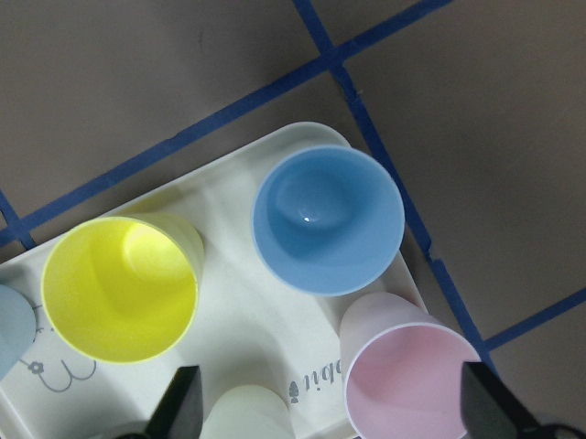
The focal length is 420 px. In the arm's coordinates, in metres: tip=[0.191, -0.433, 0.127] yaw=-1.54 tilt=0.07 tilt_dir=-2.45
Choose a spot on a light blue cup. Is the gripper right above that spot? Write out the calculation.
Light blue cup: pixel (328, 214)
Going straight down, the gripper lands at: (305, 275)
Error right in the picture ≈ 0.014 m
Error up in the picture ≈ 0.044 m
Picture right, in the arm's axes = (cos(yaw), sin(yaw)) = (cos(-1.54), sin(-1.54)) = (0.031, -1.000)
Picture up, in the arm's axes = (-sin(yaw), cos(yaw)) = (1.000, 0.031)
Move = error right × picture right + error up × picture up = 0.014 × (0.031, -1.000) + 0.044 × (1.000, 0.031) = (0.044, -0.013) m
Target = tip + move = (0.191, -0.433) + (0.044, -0.013) = (0.235, -0.446) m
Length of the move = √(0.044² + (-0.013)²) = 0.046 m
Lined up (within 0.02 m)? 0.046 ≥ 0.02, so no
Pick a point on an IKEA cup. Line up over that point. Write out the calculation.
IKEA cup: pixel (404, 358)
Going straight down, the gripper lands at: (305, 275)
Error right in the picture ≈ 0.067 m
Error up in the picture ≈ -0.058 m
Picture right, in the arm's axes = (cos(yaw), sin(yaw)) = (cos(-1.54), sin(-1.54)) = (0.031, -1.000)
Picture up, in the arm's axes = (-sin(yaw), cos(yaw)) = (1.000, 0.031)
Move = error right × picture right + error up × picture up = 0.067 × (0.031, -1.000) + (-0.058) × (1.000, 0.031) = (-0.056, -0.069) m
Target = tip + move = (0.191, -0.433) + (-0.056, -0.069) = (0.135, -0.502) m
Length of the move = √((-0.056)² + (-0.069)²) = 0.089 m
Already lined up (within 0.02 m)? 0.089 ≥ 0.02, so no
